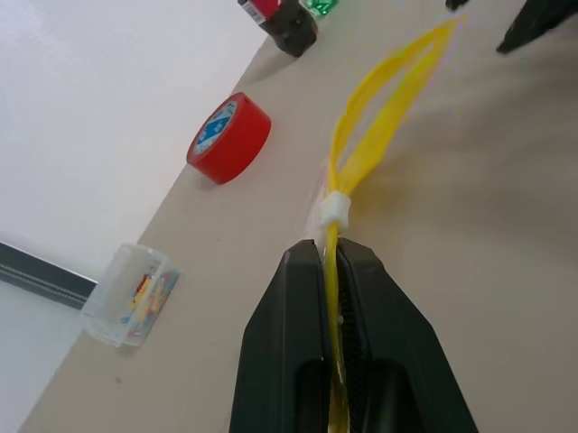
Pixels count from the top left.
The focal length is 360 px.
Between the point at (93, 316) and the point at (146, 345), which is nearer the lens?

the point at (146, 345)

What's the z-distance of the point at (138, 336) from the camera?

around 36.1 centimeters

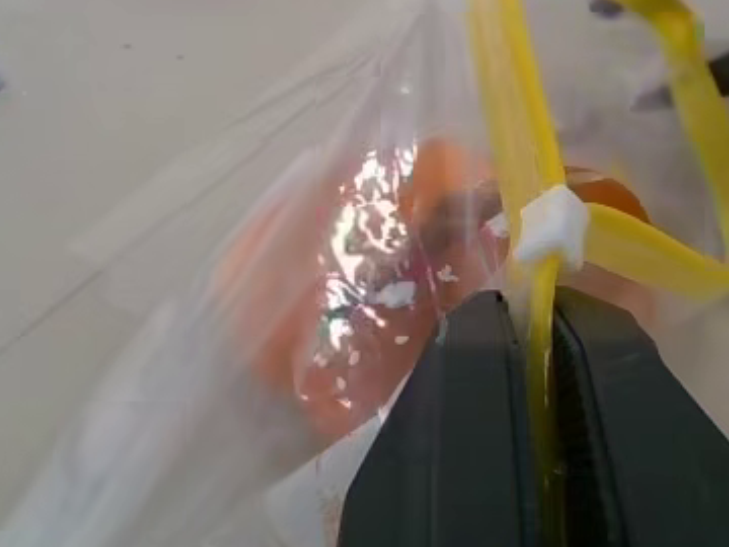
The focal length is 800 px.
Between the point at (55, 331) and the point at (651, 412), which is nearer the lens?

the point at (651, 412)

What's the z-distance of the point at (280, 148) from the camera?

around 27.6 centimeters

